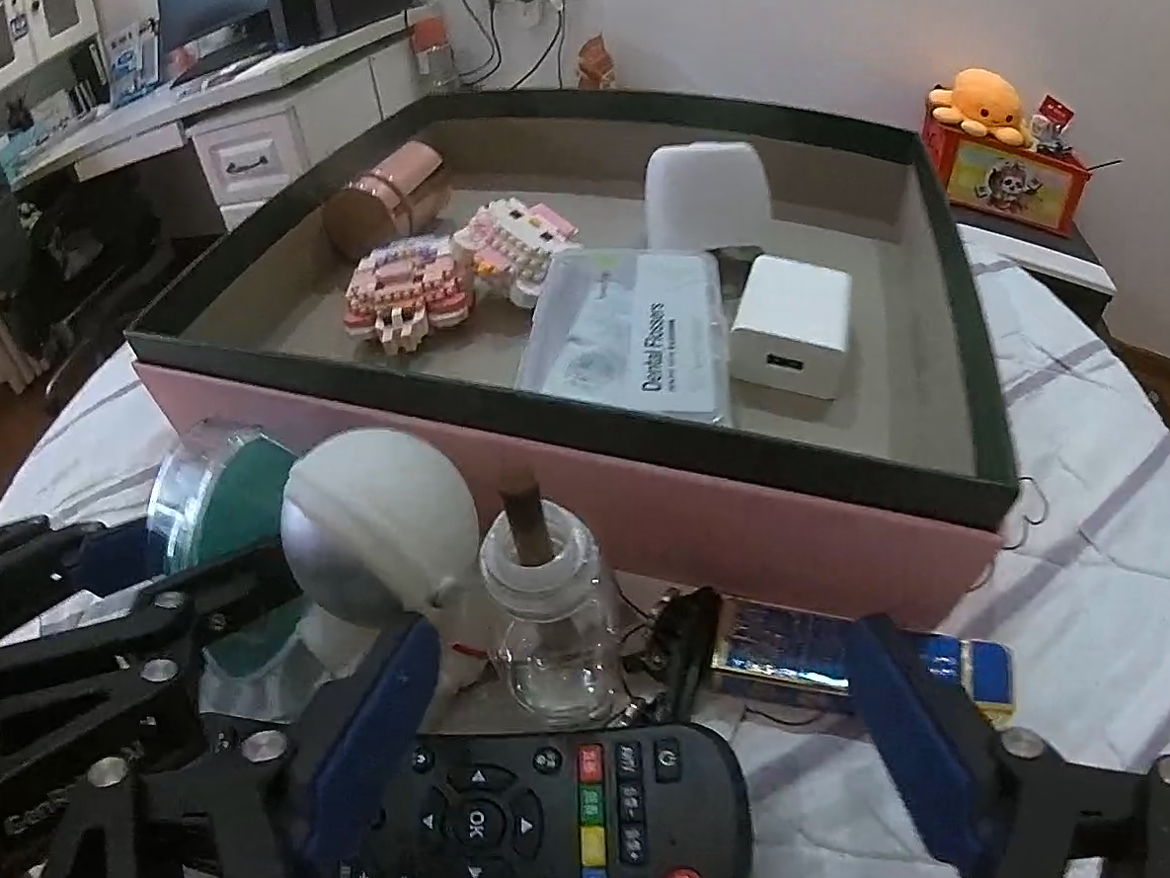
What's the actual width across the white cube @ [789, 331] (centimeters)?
3.8 cm
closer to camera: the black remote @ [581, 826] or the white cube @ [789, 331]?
The black remote
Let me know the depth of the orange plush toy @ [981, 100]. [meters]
0.834 m
